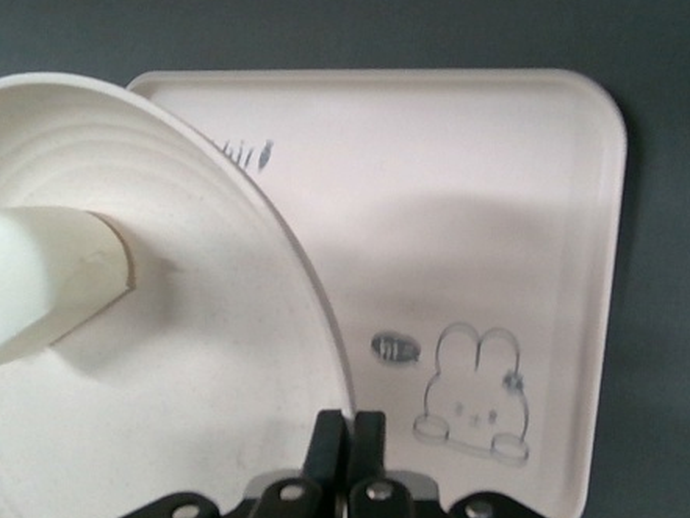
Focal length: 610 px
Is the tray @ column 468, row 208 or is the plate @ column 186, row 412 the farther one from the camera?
the tray
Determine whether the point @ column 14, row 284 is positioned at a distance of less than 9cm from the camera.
no
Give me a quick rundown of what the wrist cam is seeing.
A round off-white dish overlaps a pale rectangular tray with rounded corners and a bunny drawing, all on a dark surface. A pale, blocky object sits in the round dish. Black gripper fingers show at the bottom edge.
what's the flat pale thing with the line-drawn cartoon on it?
a rectangular tray
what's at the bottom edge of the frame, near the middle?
black gripper fingers
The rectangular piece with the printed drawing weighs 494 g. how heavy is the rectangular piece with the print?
It weighs 494 g.
